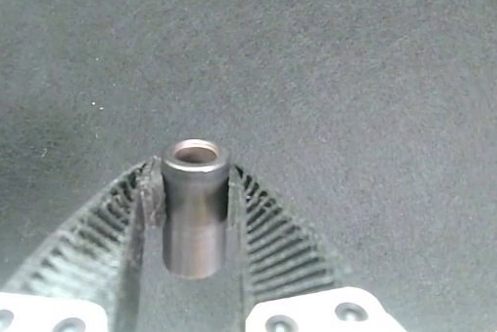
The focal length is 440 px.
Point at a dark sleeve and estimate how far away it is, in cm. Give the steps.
Location: (195, 206)
Opposite edges: (195, 139), (195, 278)
Span in pixels = 278 - 139 = 139 px
Actual span ≈ 4.1 cm
Depth = focal length × actual span / span in pixels = 440 × 4.1 / 139 = 13.0 cm
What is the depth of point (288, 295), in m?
0.083
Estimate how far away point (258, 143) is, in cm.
21.6
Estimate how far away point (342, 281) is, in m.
0.085
